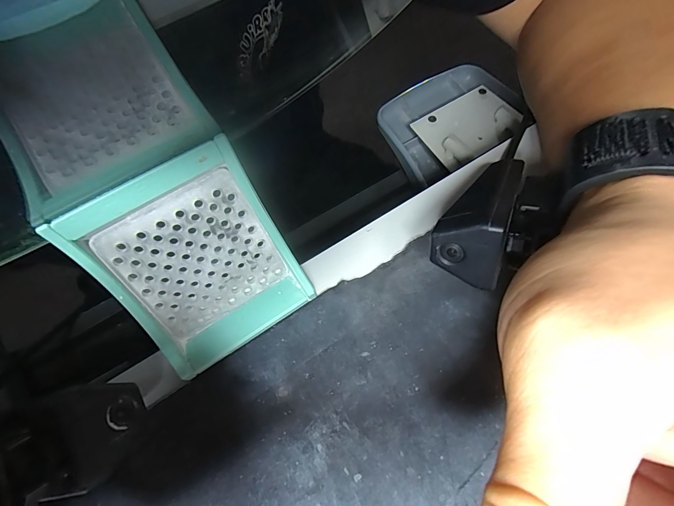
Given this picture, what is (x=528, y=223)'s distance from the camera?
140 mm

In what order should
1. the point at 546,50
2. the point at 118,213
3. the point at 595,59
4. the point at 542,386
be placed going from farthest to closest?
the point at 546,50 > the point at 595,59 > the point at 118,213 > the point at 542,386

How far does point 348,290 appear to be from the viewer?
0.599 feet

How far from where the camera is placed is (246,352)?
0.560 ft

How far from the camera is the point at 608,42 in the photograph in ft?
0.523

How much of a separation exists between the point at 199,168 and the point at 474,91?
0.300 metres

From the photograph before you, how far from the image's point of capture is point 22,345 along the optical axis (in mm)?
271

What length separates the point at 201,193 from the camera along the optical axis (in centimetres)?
15.1

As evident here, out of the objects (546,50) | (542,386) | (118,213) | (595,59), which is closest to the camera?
(542,386)

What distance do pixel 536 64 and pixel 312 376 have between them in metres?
0.218

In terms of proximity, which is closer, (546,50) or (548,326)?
(548,326)

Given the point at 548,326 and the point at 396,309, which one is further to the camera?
the point at 396,309

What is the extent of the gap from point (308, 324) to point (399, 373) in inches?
1.99

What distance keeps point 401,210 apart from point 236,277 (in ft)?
0.331

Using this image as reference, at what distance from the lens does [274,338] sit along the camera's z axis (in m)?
0.173

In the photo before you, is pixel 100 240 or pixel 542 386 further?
pixel 100 240

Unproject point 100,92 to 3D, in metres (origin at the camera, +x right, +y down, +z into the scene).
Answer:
(-0.103, -0.070, 0.149)

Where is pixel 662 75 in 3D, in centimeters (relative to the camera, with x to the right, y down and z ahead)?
(12.8, -7.0, 13.5)

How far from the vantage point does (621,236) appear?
3.14 inches

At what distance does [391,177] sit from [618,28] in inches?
7.63

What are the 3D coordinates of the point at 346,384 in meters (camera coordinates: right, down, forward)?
(0.005, 0.063, 0.164)

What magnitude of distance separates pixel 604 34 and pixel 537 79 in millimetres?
36

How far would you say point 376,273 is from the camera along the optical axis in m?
0.186
